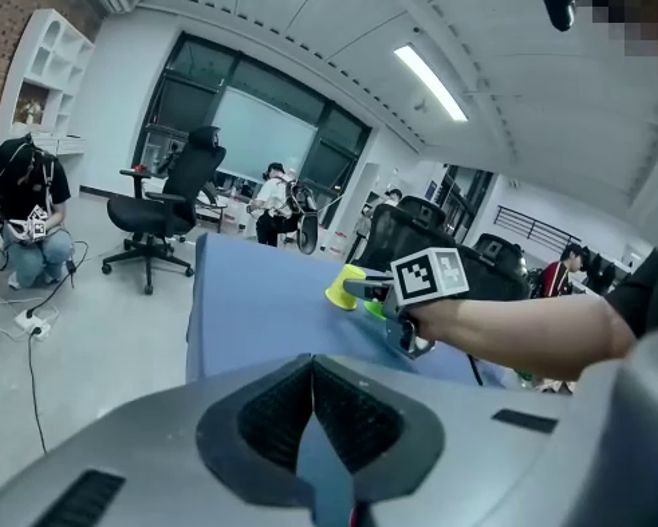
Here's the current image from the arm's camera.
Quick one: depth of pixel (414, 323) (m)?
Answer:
0.303 m
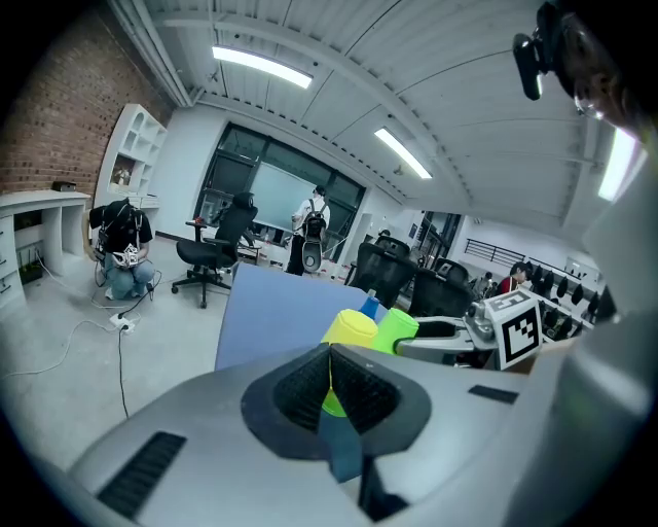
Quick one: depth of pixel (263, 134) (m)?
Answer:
2.609 m
